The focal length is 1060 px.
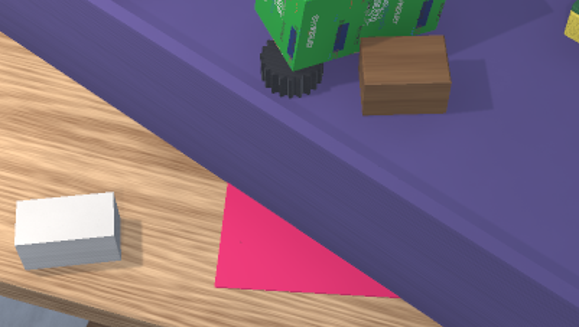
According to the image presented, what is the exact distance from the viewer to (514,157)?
785 mm

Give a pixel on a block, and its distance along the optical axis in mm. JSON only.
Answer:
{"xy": [68, 231], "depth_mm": 717}

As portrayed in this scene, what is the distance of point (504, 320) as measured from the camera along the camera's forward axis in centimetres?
65.2

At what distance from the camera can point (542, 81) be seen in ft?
2.705

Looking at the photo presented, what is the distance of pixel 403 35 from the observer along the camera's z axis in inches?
32.53

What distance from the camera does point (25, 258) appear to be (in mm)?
727

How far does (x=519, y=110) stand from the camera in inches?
31.85

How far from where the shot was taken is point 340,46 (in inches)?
31.48

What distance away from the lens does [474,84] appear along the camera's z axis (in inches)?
32.42
